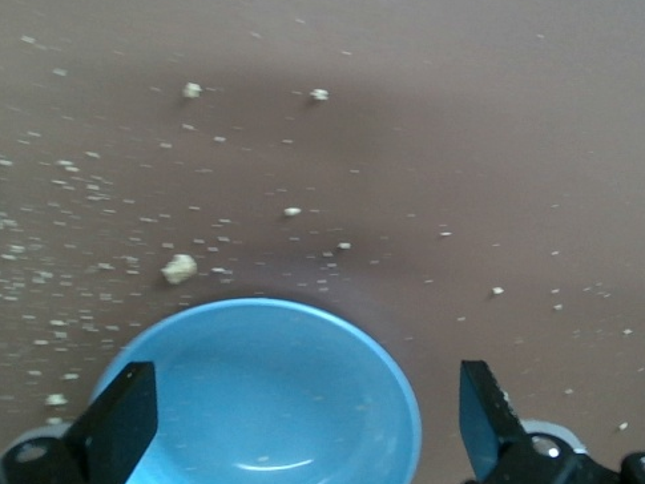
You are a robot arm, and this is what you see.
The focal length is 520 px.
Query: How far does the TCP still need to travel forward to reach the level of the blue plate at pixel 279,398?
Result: 15.5cm.
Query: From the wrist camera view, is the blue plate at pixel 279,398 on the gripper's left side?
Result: Yes.
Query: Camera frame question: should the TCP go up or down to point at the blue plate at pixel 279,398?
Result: Down.
